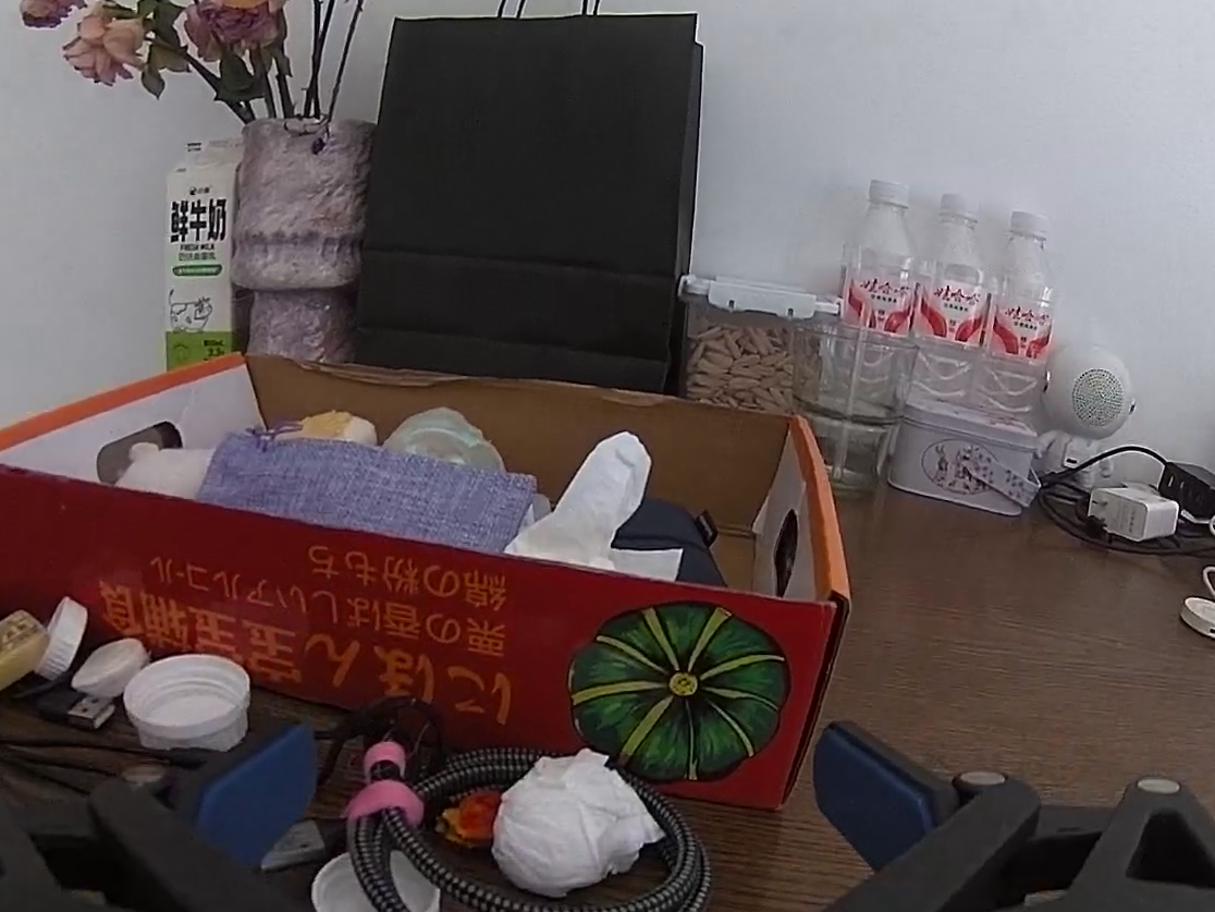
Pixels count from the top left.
Question: Centered and lined up on top of the vase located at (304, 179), would the white tissue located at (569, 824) extend past both ends of it?
Answer: no

Question: Would a sleeve tailored to the white tissue be too loose on the vase?
Answer: no

Question: To have a horizontal scan of the image reach the vase only after the white tissue, should it begin at the right or left edge?
Answer: right

Question: Which way would a fan aimed from the white tissue at the vase push the air, left or right as seen by the camera?
Answer: left

